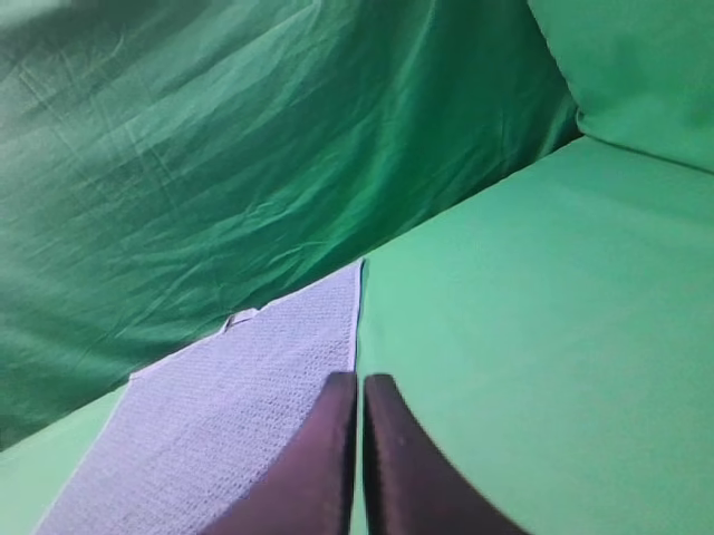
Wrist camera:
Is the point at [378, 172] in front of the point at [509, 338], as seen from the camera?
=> no
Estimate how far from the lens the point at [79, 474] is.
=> about 653 mm
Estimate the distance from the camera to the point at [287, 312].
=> about 714 mm
